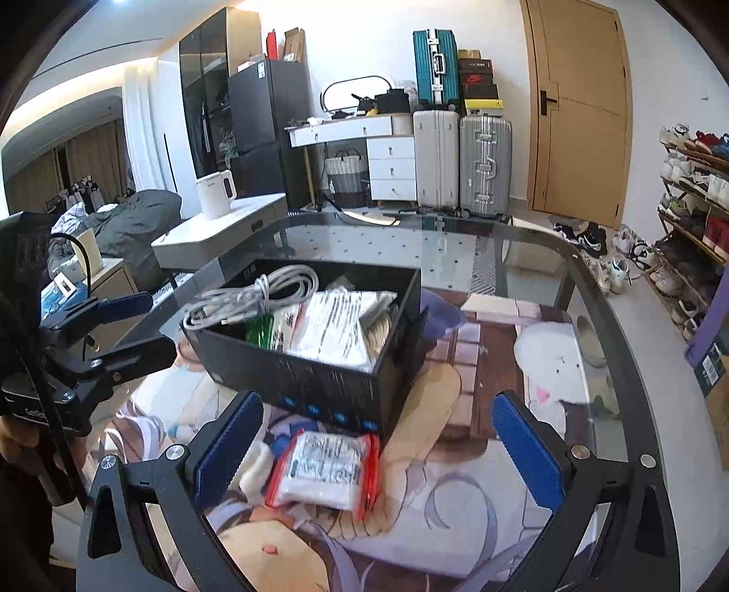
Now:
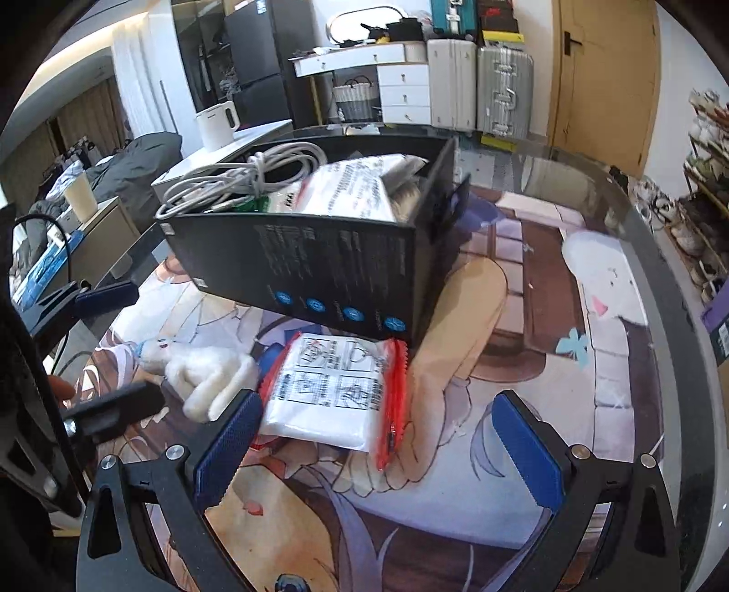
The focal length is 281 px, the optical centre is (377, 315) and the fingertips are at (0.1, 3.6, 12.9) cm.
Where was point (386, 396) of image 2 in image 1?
[363, 475]
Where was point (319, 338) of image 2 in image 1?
[317, 434]
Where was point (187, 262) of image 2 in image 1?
[206, 362]
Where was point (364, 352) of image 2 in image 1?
[348, 446]
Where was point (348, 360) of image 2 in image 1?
[338, 451]
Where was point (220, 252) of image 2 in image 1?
[238, 364]
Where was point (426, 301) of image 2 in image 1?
[394, 406]
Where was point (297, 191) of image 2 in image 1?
[296, 314]
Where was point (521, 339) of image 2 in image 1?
[468, 430]
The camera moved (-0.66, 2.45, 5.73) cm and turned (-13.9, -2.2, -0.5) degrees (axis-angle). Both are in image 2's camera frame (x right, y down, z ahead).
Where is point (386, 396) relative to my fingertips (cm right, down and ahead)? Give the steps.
In image 1: (363, 475)
Lens distortion: too large to triangulate
Estimated depth ≈ 11.0 cm
Right of the camera = (x - centre x) × depth / focal length = (386 - 377) × 11.0 / 281 = 0.4 cm
Down from the camera = (y - centre y) × depth / focal length = (396 - 315) × 11.0 / 281 = 3.2 cm
From the fingertips = (right, down, depth) - fingertips = (0.4, 3.2, 11.0) - (0.1, 3.6, 12.9) = (0.3, -0.4, -1.9) cm
Would the fingertips close on that exact spot? yes
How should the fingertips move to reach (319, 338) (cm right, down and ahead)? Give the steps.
In image 1: (317, 434)
Lens distortion: too large to triangulate
Estimated depth ≈ 12.6 cm
Right of the camera = (x - centre x) × depth / focal length = (319 - 377) × 12.6 / 281 = -2.6 cm
Down from the camera = (y - centre y) × depth / focal length = (338 - 315) × 12.6 / 281 = 1.0 cm
From the fingertips = (right, down, depth) - fingertips = (-2.6, 1.0, 12.6) - (0.1, 3.6, 12.9) = (-2.7, -2.6, -0.3) cm
Would the fingertips close on that exact spot? no
